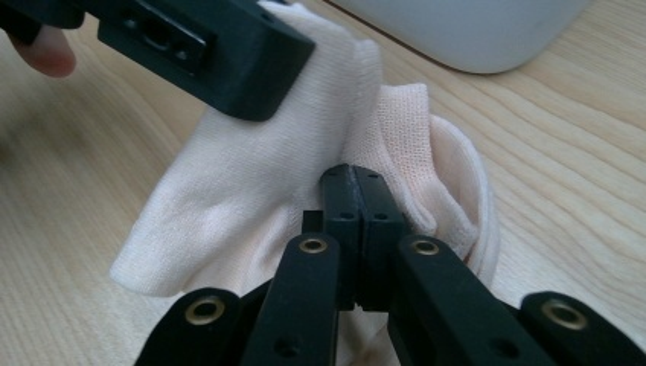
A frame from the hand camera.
Prompt: From the camera, how far is the spot at (145, 249), in inches? Roughly is fine.
Response: Depth: 3 inches.

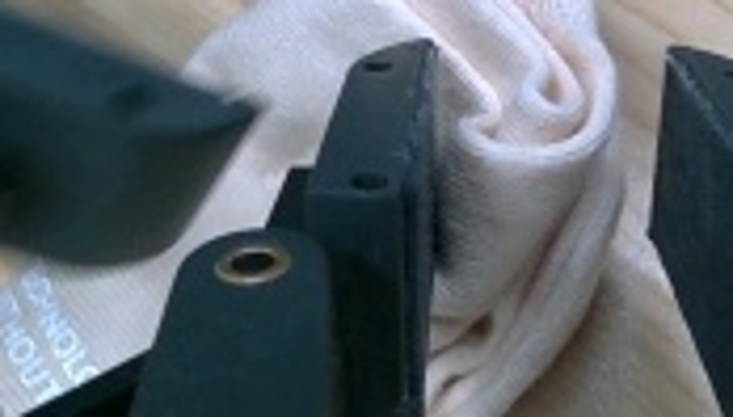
Prompt: From the camera, how far is the spot at (718, 385), in inches? Roughly is fine.
Response: Depth: 3 inches.

